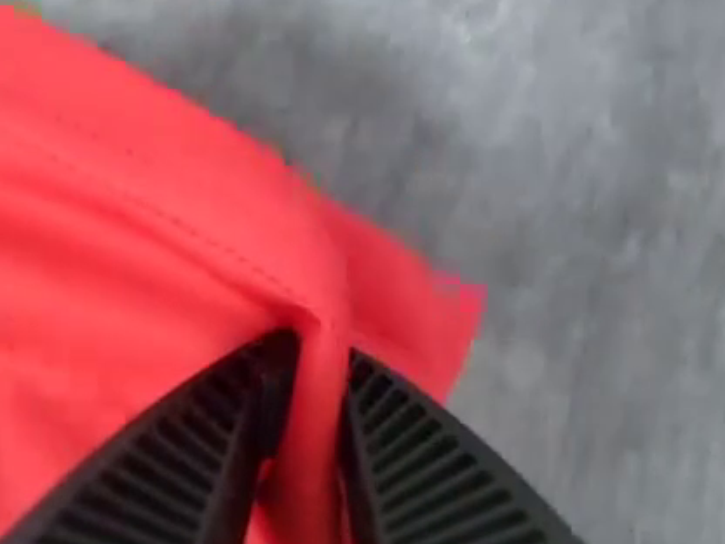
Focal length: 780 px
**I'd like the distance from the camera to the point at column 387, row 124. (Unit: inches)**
7.2 inches

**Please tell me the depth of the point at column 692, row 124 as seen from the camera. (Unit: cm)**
19.7 centimeters

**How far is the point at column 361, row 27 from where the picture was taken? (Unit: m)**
0.180 meters

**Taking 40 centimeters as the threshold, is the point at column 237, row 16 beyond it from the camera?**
no

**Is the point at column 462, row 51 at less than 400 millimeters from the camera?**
yes

